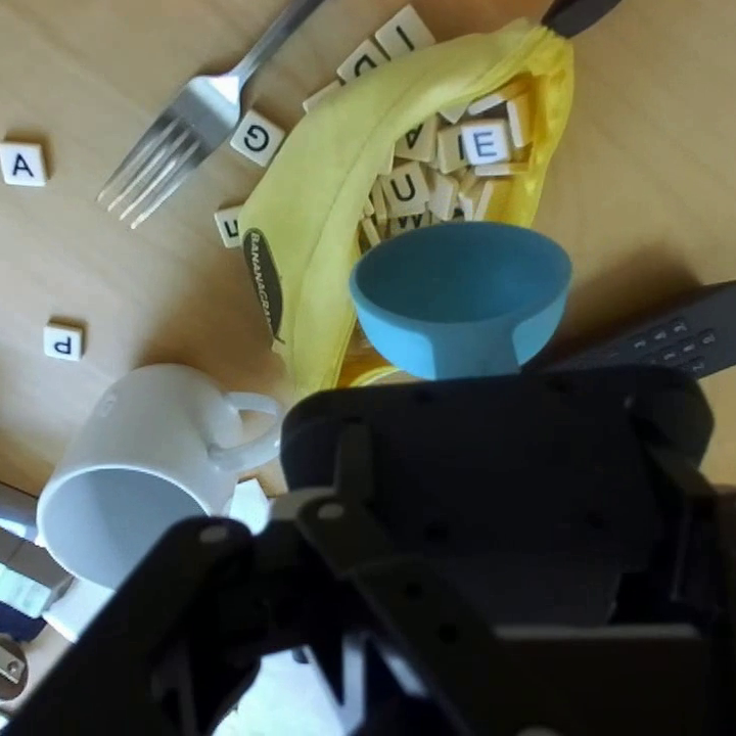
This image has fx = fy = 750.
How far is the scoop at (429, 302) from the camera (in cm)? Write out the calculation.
Physical span ≈ 5.9 cm
Edge pixels: (355, 307), (568, 293)
Span in pixels = √((568 − 355)² + (307 − 293)²) = 213 px
Distance from the camera = focal length × physical span ÷ span in pixels = 750 × 5.9 ÷ 213 = 20.8 cm
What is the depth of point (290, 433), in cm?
16.6
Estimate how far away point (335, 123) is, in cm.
30.4
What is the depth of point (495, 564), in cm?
13.4
